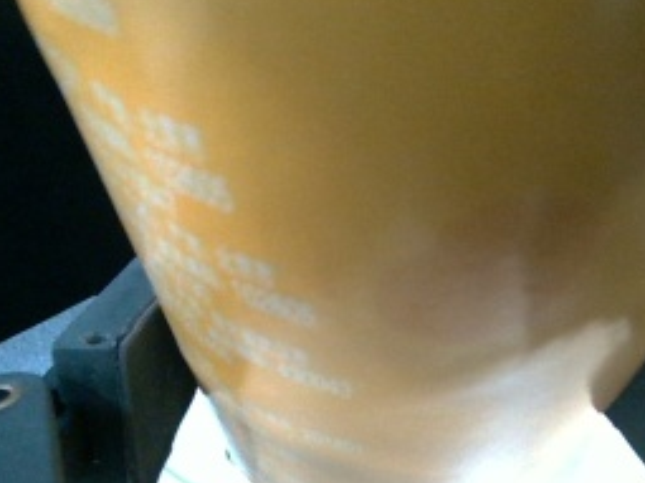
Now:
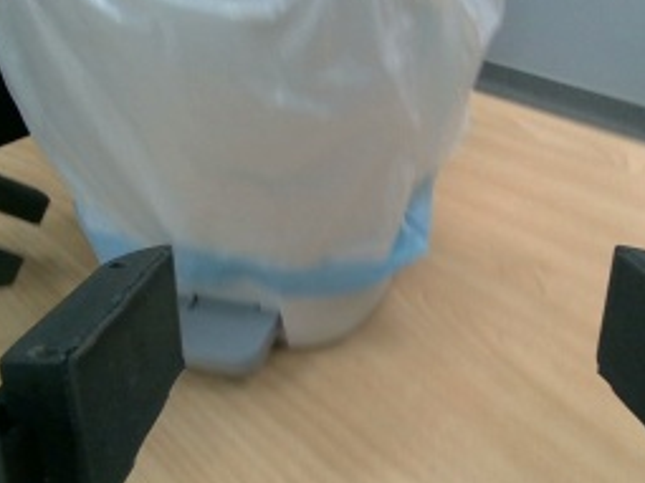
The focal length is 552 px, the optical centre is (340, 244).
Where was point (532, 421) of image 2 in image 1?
out of view
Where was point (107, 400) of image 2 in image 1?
on the gripper
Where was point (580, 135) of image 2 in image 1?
out of view
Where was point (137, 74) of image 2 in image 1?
out of view
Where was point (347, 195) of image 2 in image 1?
out of view
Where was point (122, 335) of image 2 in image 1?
on the gripper
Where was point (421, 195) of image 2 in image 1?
out of view
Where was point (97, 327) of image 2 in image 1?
on the gripper
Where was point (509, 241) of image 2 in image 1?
out of view
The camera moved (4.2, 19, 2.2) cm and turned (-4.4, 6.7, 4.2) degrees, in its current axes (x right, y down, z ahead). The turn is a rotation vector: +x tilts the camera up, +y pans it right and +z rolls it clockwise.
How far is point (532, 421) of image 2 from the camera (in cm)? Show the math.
In image 1: out of view, so can't triangulate
Depth ≈ 27.3 cm
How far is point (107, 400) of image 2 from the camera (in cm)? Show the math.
In image 1: it moves with the camera, so can't triangulate
Depth ≈ 7.1 cm
